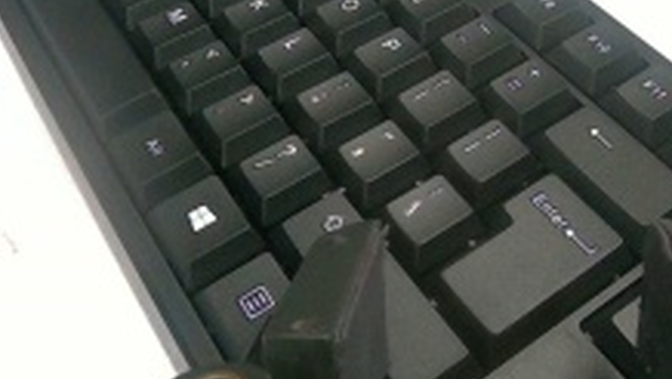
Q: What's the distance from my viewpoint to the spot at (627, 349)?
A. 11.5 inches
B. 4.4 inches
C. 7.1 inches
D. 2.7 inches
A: B
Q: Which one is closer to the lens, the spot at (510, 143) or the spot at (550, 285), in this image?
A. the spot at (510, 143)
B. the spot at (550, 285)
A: B
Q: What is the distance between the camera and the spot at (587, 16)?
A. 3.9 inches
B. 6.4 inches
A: B
